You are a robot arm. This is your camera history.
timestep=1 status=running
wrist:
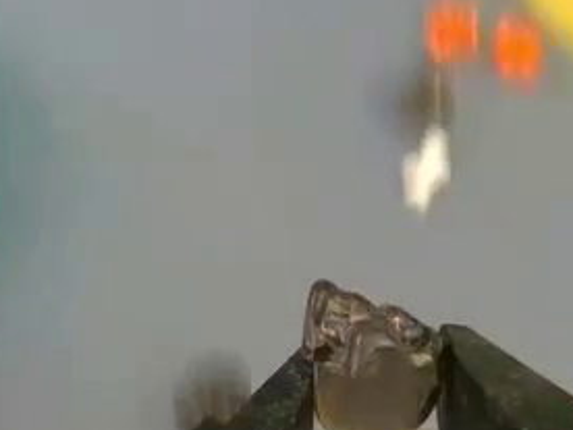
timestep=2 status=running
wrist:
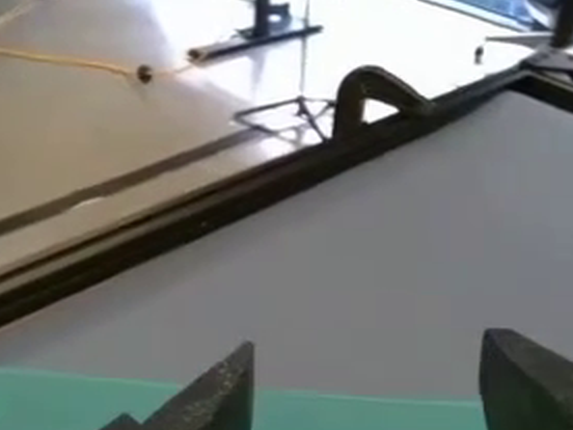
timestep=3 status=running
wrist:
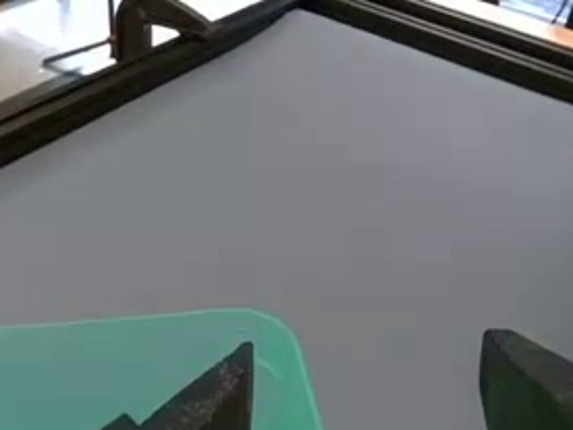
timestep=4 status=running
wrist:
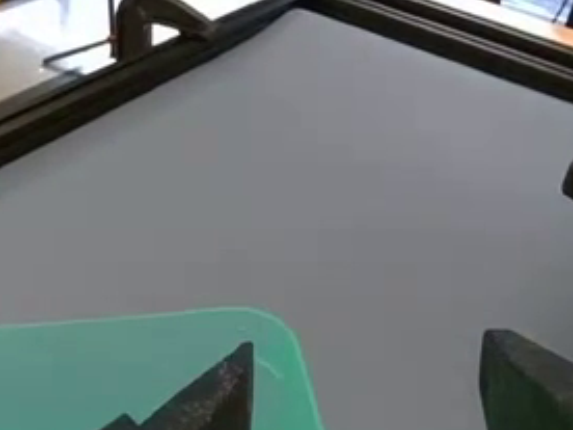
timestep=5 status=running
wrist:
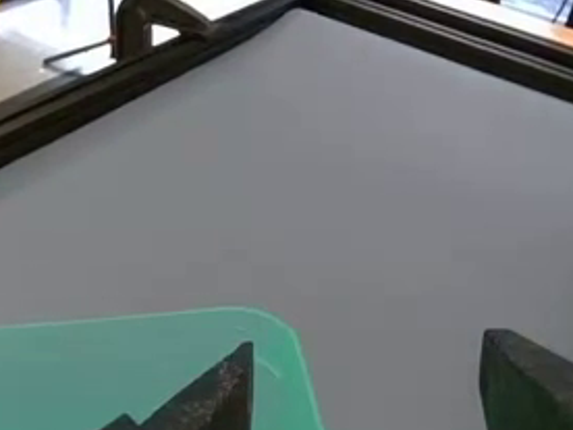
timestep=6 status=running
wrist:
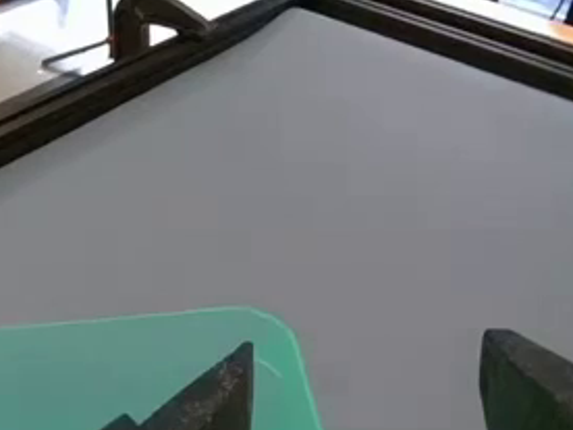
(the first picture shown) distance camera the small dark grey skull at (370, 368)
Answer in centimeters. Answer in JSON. {"result_cm": 9.9}
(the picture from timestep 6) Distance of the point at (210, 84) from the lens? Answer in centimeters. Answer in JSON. {"result_cm": 47.0}
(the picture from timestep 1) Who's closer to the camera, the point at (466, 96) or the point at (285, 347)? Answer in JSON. {"result": "point at (285, 347)"}
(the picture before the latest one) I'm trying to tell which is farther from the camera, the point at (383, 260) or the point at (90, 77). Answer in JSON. {"result": "point at (90, 77)"}
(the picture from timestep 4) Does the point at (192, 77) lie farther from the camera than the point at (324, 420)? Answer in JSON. {"result": true}
